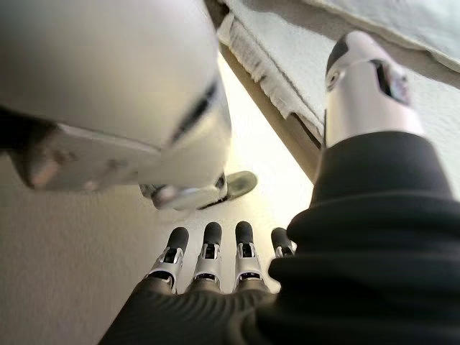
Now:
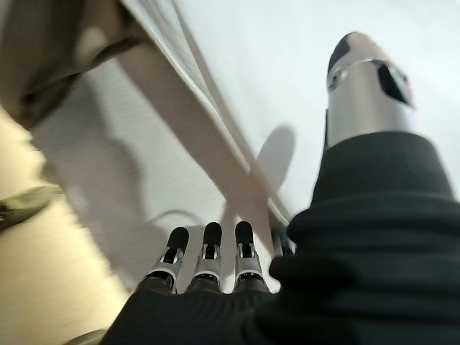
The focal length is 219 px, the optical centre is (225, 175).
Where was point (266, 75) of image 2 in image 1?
out of view
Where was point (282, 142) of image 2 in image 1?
out of view
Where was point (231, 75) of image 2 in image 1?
out of view
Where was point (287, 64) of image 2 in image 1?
out of view
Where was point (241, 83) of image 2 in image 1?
out of view
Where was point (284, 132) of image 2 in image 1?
out of view
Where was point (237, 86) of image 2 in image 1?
out of view
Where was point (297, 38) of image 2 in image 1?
out of view
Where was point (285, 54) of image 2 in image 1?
out of view
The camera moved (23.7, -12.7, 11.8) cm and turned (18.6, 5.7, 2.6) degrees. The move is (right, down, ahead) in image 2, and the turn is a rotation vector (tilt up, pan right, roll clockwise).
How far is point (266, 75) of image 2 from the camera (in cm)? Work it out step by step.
In image 1: out of view, so can't triangulate
Depth by eye ~ 18.6 cm
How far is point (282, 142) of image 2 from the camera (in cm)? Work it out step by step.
In image 1: out of view, so can't triangulate
Depth by eye ~ 18.3 cm
